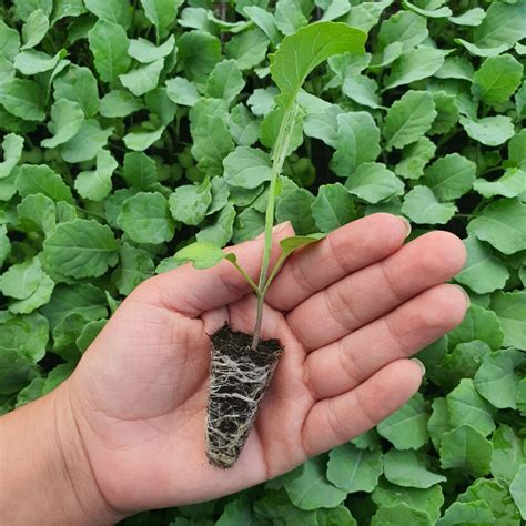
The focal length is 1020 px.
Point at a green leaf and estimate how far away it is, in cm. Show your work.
Location: (311, 53)
Opposite edges: (273, 80), (350, 27)
Apparent size = sqrt((350 - 273)^2 + (80 - 27)^2) = 93 px
Actual size ≈ 3.7 cm
Distance = focal length * actual size / apparent size = 1020 * 3.7 / 93 = 40.6 cm
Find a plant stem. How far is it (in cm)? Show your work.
Location: (271, 208)
Opposite edges: (253, 350), (293, 99)
Apparent size = sqrt((293 - 253)^2 + (350 - 99)^2) = 254 px
Actual size ≈ 11.2 cm
Distance = focal length * actual size / apparent size = 1020 * 11.2 / 254 = 45.0 cm
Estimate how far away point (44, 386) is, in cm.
50.4
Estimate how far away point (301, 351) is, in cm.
46.9
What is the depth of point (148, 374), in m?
0.453
